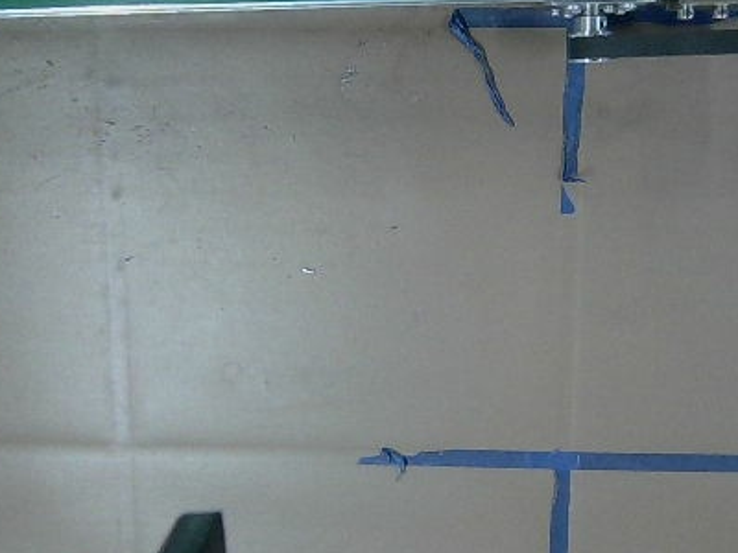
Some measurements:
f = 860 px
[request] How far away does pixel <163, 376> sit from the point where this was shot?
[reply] Roughly 0.486 m from the viewpoint.
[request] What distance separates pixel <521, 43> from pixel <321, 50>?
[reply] About 0.103 m.
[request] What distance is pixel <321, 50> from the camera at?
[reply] Roughly 0.439 m from the viewpoint.
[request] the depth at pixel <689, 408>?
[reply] 0.461 m or so.
